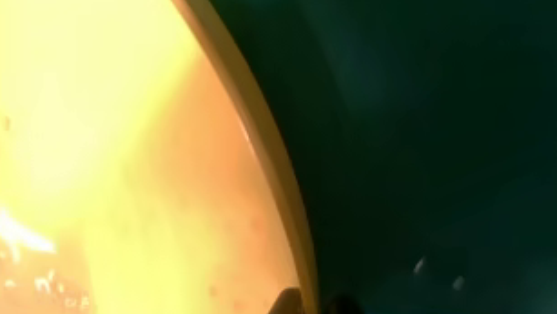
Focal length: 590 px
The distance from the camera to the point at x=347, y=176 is nine centimetres.
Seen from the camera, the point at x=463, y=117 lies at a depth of eight centimetres.
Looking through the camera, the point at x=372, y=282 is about ten centimetres away.
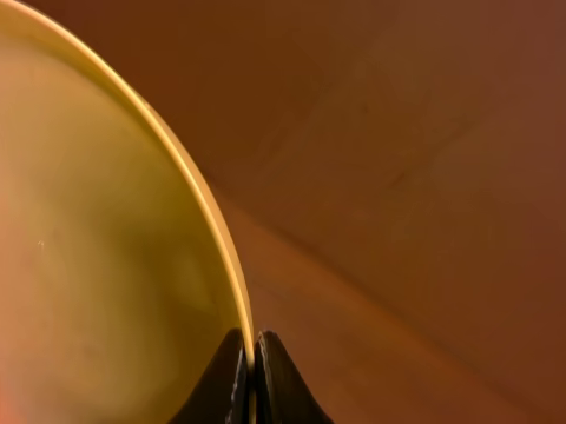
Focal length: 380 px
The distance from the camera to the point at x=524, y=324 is fifty-three centimetres.
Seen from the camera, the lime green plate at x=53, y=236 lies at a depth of twelve centimetres.
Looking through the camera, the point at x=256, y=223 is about fifty-seven centimetres away.
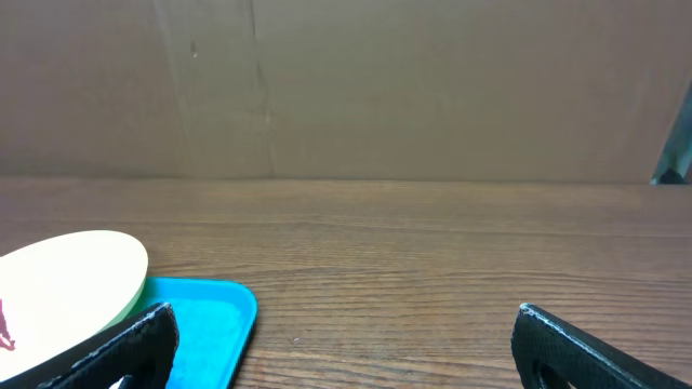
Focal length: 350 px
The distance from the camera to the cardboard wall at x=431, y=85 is fifty-four centimetres.
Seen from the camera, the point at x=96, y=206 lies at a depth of fifty-six centimetres.
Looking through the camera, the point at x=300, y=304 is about thirty-six centimetres away.
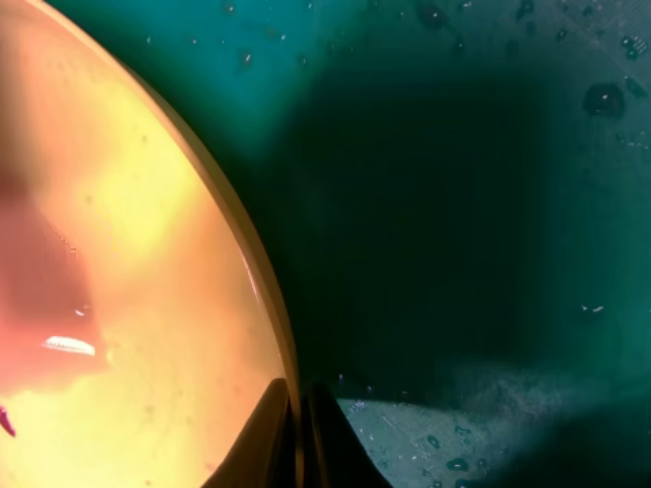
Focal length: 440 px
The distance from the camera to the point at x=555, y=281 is eight centimetres.
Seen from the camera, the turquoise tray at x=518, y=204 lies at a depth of eight centimetres.
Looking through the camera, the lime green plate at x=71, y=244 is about eleven centimetres away.
